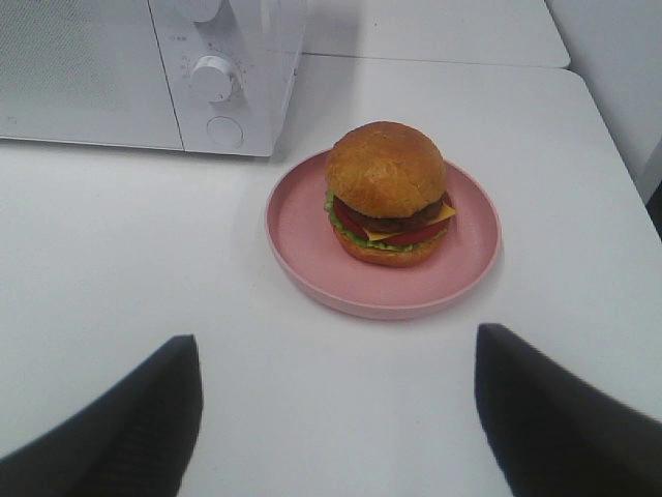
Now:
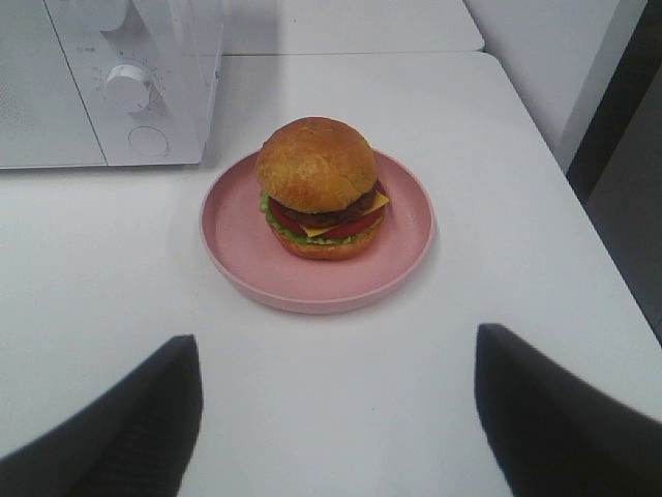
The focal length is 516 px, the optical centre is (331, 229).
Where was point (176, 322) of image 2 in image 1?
[233, 311]
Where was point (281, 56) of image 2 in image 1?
[359, 58]
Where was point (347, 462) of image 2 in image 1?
[387, 471]
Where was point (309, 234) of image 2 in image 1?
[371, 238]
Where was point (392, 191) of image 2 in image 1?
[459, 204]
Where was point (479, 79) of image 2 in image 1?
[561, 97]
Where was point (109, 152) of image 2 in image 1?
[187, 138]
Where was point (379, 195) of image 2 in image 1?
[445, 206]
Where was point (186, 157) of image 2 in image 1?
[258, 150]
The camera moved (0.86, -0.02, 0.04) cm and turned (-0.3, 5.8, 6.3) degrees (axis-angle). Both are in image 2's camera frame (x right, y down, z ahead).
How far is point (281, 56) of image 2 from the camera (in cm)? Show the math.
In image 1: (359, 58)
Lens distortion: small
With the camera's turn undone = (359, 58) rotated by (0.3, -5.8, -6.3) degrees = (288, 56)
Parallax in x = 288 − 281 = 7 px, too small to triangulate
Depth ≈ 70.2 cm
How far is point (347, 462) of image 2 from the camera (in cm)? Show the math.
In image 1: (387, 471)
Lens distortion: small
With the camera's turn undone = (387, 471) rotated by (0.3, -5.8, -6.3) degrees = (360, 461)
Parallax in x = 360 − 347 = 13 px
Pixels from centre = 360 − 331 = 29 px
Depth = (focal length × move right − pixels from centre × move ahead) / parallax = (516 × 0.86 − 29 × 0.04) / 13 = (443.76 − 1.16) / 13 = 442.6 / 13 = 34.0 cm
